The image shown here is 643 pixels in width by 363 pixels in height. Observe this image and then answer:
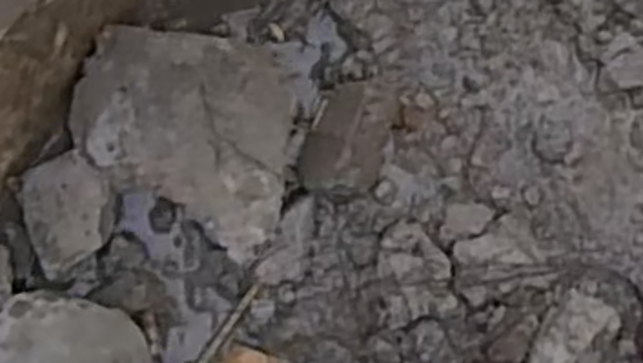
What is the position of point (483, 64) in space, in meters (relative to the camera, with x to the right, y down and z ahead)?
(0.110, -0.079, 0.713)

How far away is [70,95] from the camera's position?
70.9cm

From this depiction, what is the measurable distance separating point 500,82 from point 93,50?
0.27 metres

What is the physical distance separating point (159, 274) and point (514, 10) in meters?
0.30

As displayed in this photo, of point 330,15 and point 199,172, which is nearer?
point 199,172

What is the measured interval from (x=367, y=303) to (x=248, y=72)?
17.3 cm

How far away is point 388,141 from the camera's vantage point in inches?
28.14

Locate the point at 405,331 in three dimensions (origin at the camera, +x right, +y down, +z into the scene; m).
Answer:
(0.056, 0.099, 0.704)

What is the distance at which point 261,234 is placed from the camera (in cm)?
67.8

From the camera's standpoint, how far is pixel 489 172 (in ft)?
2.32

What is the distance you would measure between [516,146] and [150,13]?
0.27 meters

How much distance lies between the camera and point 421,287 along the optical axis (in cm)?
68.2

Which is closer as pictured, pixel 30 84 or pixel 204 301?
pixel 30 84

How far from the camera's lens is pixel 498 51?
2.336ft

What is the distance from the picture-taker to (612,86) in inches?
27.53

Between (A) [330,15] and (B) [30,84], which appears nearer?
(B) [30,84]

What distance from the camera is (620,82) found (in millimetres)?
692

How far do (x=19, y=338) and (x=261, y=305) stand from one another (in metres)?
0.15

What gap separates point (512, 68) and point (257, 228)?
0.668 ft

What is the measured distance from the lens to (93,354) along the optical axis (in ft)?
2.23

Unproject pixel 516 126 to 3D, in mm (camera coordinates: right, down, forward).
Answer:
(131, -37, 707)
